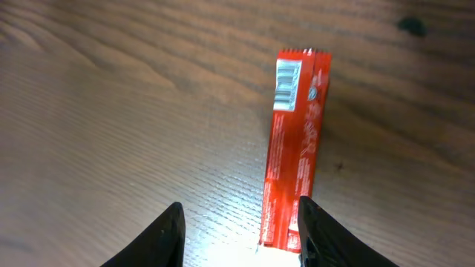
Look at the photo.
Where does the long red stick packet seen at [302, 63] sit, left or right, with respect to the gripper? Hmm, right.
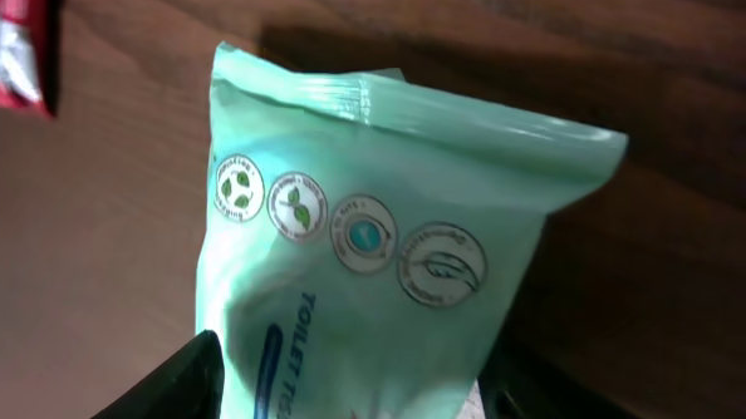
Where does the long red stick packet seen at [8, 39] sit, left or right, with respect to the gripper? Hmm, left.
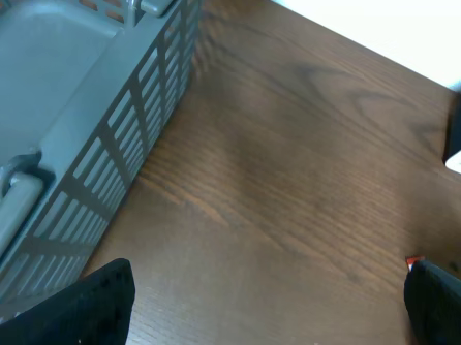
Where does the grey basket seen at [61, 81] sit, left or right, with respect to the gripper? Hmm, left.
